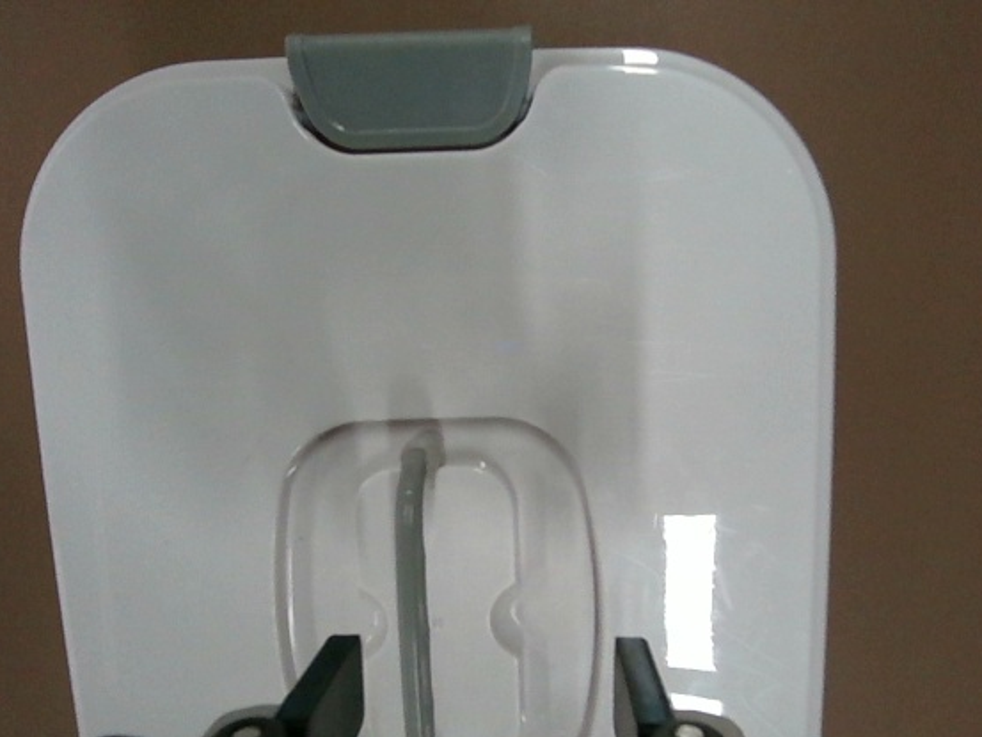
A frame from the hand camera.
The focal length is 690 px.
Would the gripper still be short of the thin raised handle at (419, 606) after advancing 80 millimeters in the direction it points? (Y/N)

N.

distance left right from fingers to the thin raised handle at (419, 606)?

Left 22 millimeters.

